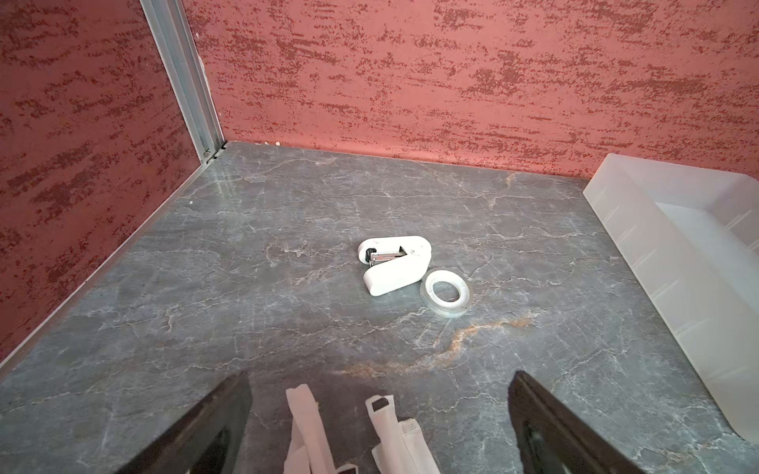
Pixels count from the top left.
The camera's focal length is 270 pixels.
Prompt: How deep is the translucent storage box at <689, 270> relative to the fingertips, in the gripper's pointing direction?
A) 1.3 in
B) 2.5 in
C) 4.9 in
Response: C

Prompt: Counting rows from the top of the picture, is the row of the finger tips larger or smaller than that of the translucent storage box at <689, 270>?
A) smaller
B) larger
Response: B

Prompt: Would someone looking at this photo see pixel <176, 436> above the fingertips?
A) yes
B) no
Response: B

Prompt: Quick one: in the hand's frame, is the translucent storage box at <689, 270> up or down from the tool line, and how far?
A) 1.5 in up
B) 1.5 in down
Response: B

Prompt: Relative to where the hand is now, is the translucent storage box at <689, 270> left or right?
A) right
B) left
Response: A

